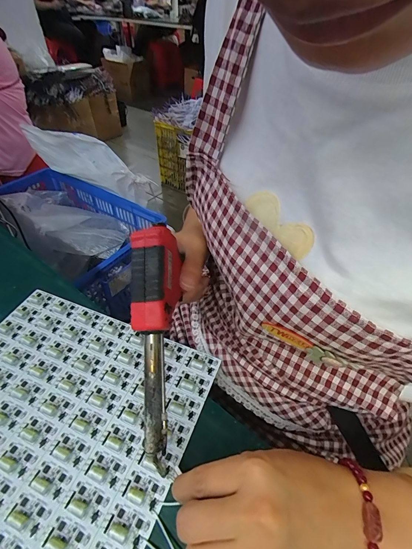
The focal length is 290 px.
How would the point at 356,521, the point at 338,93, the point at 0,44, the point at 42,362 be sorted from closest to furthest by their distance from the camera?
1. the point at 338,93
2. the point at 356,521
3. the point at 42,362
4. the point at 0,44

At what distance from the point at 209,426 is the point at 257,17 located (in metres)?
0.31

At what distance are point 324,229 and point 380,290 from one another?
0.161 ft

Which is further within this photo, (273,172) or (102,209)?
(102,209)

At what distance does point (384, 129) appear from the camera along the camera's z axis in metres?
0.15

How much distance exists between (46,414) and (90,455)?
57 millimetres

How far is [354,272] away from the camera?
0.18 m

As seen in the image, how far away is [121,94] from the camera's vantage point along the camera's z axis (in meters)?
2.38

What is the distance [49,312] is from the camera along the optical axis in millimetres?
334

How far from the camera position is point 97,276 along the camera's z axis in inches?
31.08

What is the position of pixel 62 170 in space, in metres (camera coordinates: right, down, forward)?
(-0.508, -0.368, 1.026)

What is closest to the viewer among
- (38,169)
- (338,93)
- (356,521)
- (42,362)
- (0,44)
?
(338,93)

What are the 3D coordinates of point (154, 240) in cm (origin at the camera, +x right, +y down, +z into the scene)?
(-4.1, -2.7, 22.9)

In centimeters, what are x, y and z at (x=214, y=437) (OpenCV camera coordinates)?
(0.7, 13.9, 24.9)

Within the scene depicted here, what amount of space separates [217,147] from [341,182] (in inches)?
4.17

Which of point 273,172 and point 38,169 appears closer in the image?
point 273,172

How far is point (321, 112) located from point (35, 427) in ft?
1.05

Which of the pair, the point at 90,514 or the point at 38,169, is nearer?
the point at 90,514

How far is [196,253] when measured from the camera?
0.936ft

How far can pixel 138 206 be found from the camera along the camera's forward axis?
1.02 m

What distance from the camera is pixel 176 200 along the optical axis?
1.88 m

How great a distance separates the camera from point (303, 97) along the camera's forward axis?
0.568 ft

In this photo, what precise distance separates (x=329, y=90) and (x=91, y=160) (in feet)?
3.46
